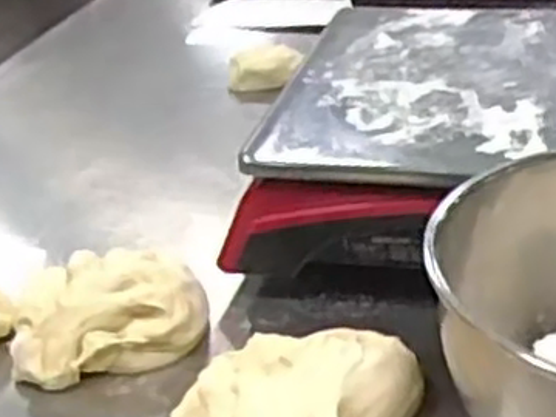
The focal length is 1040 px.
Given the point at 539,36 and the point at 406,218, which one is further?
the point at 539,36

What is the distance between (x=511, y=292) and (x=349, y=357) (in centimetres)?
9.5

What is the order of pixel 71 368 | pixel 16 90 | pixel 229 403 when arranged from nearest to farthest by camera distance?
pixel 229 403, pixel 71 368, pixel 16 90

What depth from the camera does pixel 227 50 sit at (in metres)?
1.173

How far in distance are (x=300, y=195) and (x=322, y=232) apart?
0.093 ft

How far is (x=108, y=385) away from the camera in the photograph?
62.1 cm

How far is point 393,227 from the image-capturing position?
63.4 cm

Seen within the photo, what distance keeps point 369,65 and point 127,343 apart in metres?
0.273

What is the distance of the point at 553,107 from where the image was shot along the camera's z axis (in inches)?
26.05

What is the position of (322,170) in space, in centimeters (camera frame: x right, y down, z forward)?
(2.7, -2.3, 62.8)

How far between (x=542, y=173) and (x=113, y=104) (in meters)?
0.654

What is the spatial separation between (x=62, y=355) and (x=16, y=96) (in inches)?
20.52

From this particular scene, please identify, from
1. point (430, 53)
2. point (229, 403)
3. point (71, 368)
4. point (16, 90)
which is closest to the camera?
point (229, 403)

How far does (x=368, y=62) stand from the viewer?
753 mm

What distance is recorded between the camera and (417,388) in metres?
0.574

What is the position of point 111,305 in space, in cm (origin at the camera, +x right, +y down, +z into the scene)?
(-9.9, 5.7, 61.9)

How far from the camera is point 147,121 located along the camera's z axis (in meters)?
1.130

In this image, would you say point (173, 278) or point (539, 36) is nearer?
point (173, 278)

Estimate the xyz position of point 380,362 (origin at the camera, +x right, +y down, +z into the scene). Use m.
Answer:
(0.056, 0.083, 0.564)

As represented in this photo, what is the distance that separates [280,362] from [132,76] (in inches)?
25.12

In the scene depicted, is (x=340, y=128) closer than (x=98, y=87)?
Yes

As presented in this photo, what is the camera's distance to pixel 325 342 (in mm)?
574

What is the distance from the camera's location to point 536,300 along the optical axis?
1.896ft
